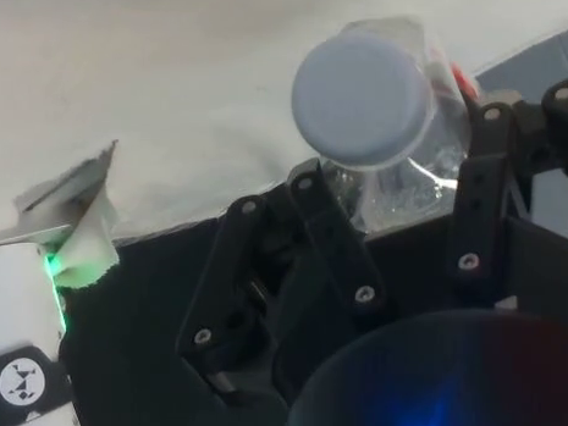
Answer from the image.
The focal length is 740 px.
(1) Need the closer of the spot at [429, 4] and the spot at [11, 93] to the camera. Format: JSON
Solution: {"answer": "spot at [11, 93]"}
(2) More than 19 cm between the camera and the spot at [143, 76]? Format: JSON
Solution: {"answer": true}
(3) Which lies at a shorter distance from the camera: the spot at [266, 119] or the spot at [39, 32]? Format: JSON
Solution: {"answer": "spot at [39, 32]"}
(4) 20 cm: is the spot at [84, 62] farther than that from the camera? Format: JSON
Solution: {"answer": true}
